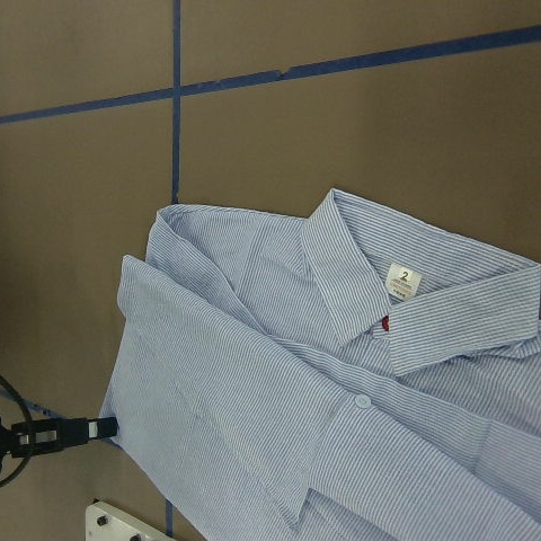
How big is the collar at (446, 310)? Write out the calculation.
Physical size: about 16.9 cm
Edges: (308, 260), (523, 339)
Size in the image = sqrt((523 - 308)^2 + (339 - 260)^2) = 229 px
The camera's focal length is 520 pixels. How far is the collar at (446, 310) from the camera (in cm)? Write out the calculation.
Distance = focal length * physical size / size in the image = 520 * 16.9 / 229 = 38.4 cm
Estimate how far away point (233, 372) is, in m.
0.478
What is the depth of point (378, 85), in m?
0.396
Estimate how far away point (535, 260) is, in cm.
34.2
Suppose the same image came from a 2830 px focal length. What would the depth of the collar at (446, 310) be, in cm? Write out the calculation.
Distance = focal length * physical size / size in the image = 2830 * 16.9 / 229 = 208.9 cm
